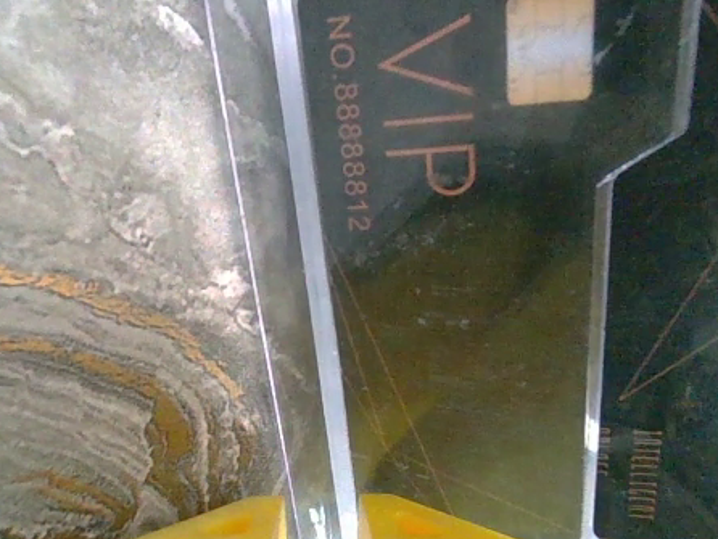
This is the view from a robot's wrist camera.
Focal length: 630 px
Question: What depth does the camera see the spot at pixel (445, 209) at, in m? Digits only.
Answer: 0.077

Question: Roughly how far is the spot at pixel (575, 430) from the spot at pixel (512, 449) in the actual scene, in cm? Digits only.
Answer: 0.9

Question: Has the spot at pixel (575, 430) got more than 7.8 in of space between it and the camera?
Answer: No.

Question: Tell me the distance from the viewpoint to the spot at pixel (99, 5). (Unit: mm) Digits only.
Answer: 63

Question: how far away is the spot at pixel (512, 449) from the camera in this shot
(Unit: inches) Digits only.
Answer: 3.4

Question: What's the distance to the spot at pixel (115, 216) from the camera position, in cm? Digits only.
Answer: 6.8

